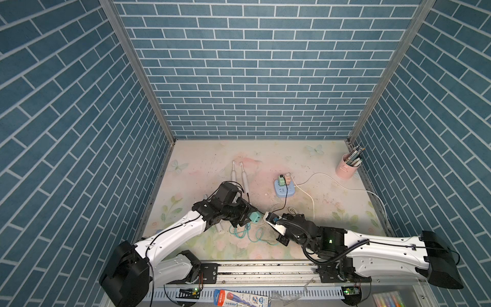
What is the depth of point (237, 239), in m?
0.837
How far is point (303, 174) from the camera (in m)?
1.064
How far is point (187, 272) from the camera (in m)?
0.620
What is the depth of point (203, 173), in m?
1.063
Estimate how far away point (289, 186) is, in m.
0.981
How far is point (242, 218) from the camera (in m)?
0.707
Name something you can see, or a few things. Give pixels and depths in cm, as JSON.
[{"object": "green plug adapter", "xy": [281, 182], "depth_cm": 94.9}, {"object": "pink plug adapter", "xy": [288, 176], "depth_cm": 96.1}, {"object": "blue power strip cube", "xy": [280, 191], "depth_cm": 96.6}, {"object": "pink pen holder cup", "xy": [348, 164], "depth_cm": 100.1}, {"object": "white power strip cord", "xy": [339, 182], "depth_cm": 103.6}, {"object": "aluminium base rail", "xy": [282, 281], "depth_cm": 74.2}]
